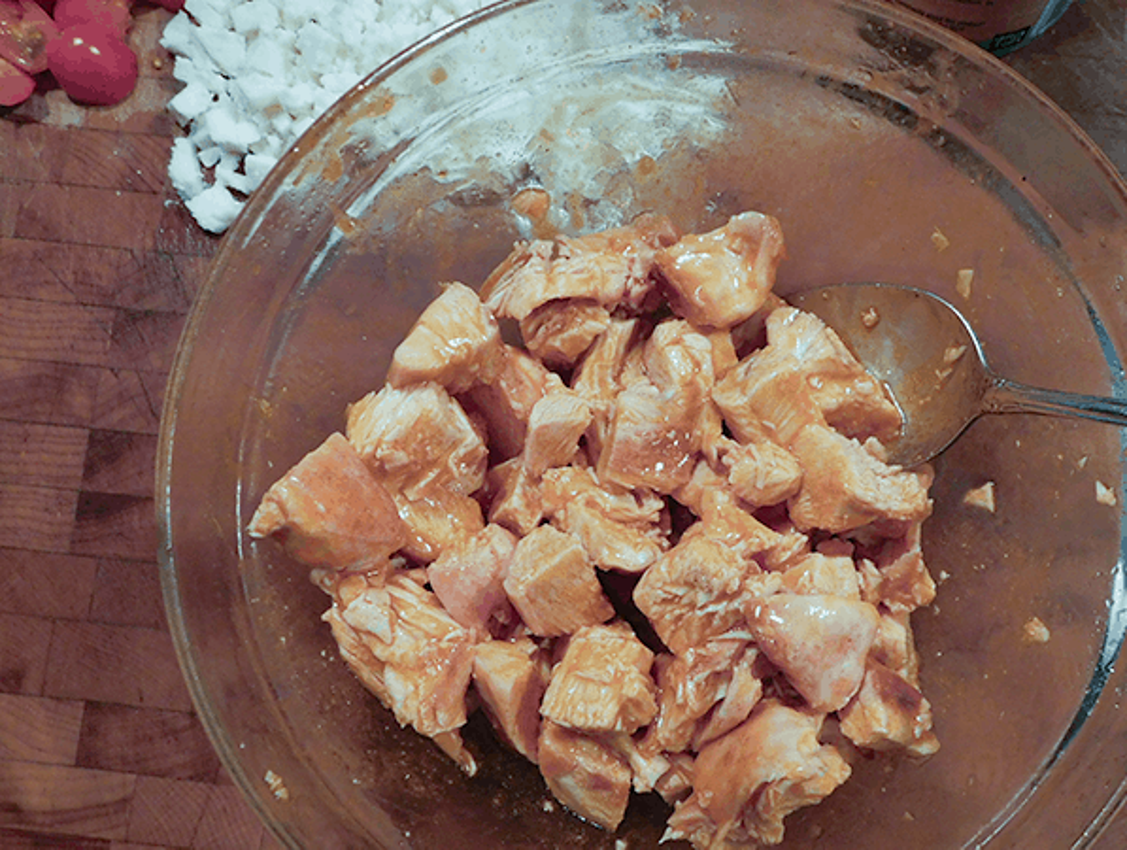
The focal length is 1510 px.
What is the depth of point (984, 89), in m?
0.35
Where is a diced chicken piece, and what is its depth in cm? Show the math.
Location: (578, 271)
Endpoints: (482, 293), (674, 238)
Size in the image = sqrt((674 - 482)^2 + (293 - 238)^2) = 200 px
Physical size: about 4.5 cm
Depth = focal length * physical size / size in the image = 1510 * 4.5 / 200 = 34.0 cm
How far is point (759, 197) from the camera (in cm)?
36.2
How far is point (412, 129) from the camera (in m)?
0.35
